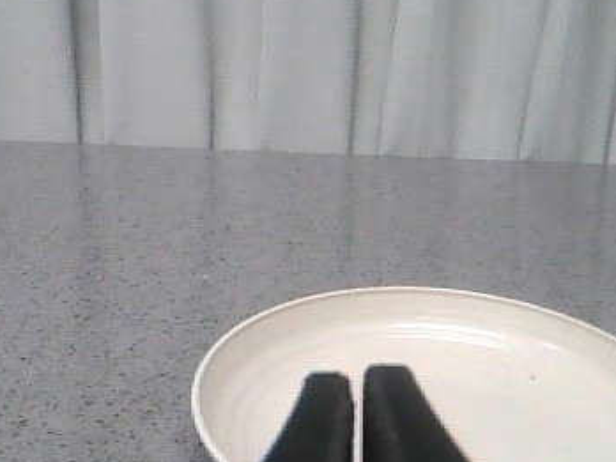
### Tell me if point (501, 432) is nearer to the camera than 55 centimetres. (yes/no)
Yes.

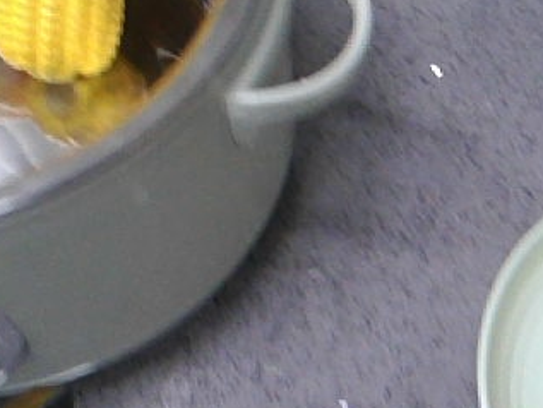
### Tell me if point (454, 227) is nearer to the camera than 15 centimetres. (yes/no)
No.

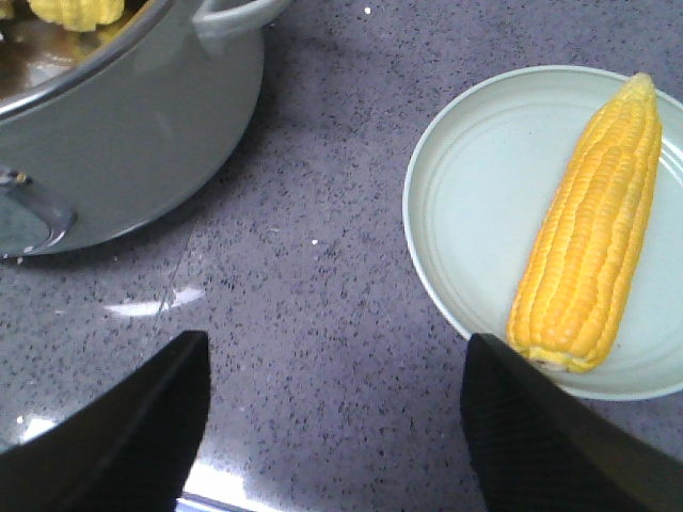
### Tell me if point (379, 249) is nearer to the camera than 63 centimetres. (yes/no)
Yes.

